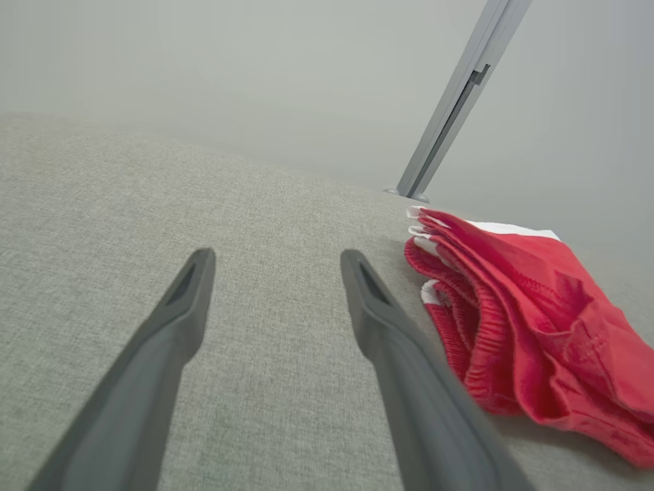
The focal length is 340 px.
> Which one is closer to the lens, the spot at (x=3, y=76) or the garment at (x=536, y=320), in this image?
The garment at (x=536, y=320).
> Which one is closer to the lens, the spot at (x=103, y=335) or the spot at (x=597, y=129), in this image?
The spot at (x=103, y=335).
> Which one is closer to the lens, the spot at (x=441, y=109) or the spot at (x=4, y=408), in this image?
The spot at (x=4, y=408).
